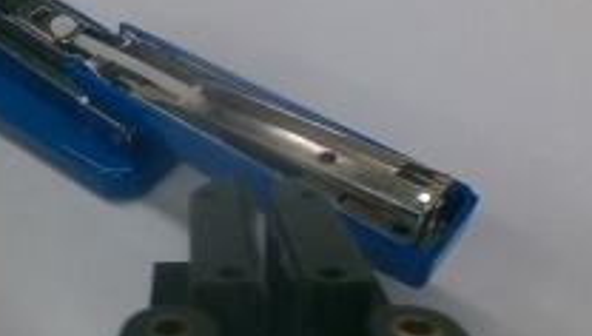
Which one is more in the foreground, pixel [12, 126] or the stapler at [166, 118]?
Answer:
The stapler at [166, 118]
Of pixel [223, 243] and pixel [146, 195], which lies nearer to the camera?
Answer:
Pixel [223, 243]
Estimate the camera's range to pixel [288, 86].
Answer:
216 millimeters
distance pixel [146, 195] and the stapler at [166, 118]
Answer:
32 millimeters
